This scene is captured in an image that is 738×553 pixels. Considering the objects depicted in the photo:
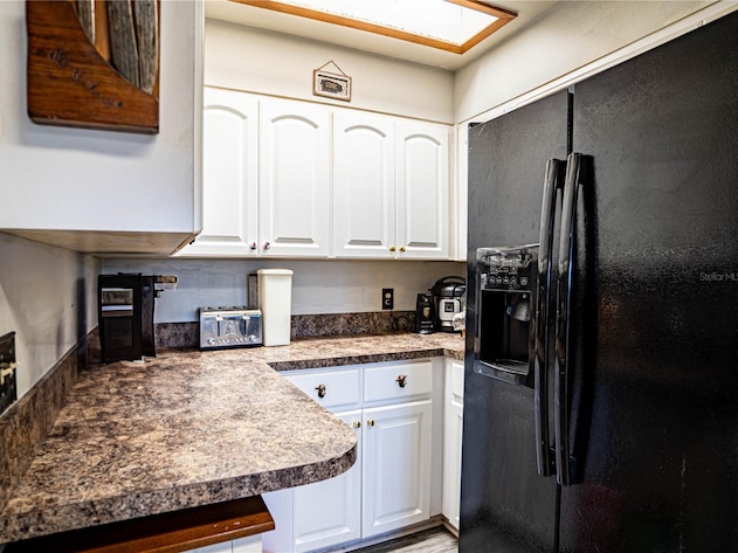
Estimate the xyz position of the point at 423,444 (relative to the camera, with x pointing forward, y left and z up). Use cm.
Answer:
(222, -26, -79)

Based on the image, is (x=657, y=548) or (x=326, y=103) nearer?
(x=657, y=548)

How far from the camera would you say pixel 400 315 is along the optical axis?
286cm

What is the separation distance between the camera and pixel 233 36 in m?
2.24

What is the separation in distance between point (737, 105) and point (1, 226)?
126 centimetres

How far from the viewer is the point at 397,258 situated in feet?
8.38

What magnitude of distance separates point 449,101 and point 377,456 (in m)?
1.97

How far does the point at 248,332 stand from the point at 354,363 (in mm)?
560

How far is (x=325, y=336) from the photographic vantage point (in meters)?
2.63

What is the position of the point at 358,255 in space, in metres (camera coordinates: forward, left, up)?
(2.44, 0.05, 0.11)

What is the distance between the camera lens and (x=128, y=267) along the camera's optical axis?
7.41ft

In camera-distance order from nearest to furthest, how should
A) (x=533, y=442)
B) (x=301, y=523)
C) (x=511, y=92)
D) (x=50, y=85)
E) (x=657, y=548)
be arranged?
1. (x=50, y=85)
2. (x=657, y=548)
3. (x=533, y=442)
4. (x=301, y=523)
5. (x=511, y=92)

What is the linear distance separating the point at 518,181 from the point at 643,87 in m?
0.42

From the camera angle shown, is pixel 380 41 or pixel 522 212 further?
pixel 380 41

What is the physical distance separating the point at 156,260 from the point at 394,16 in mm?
1603

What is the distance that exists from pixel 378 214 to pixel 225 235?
0.79 metres

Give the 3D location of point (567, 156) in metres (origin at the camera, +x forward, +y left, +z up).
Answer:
(1.25, -0.52, 0.32)

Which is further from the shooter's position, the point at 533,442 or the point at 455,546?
the point at 455,546

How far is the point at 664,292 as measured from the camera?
39.8 inches

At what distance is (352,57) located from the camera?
2500mm

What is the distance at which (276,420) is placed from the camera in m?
1.09

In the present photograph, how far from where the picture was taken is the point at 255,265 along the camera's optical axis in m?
2.50

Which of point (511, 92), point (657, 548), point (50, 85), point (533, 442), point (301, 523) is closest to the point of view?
point (50, 85)
